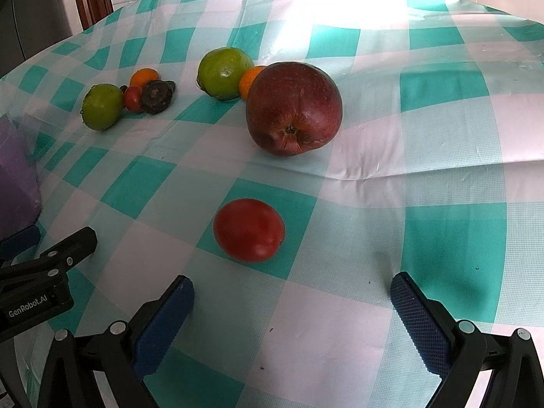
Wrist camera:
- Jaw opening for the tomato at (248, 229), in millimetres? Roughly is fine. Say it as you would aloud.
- thirty-four millimetres
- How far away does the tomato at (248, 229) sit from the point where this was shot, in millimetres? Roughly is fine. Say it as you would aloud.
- one hundred one millimetres
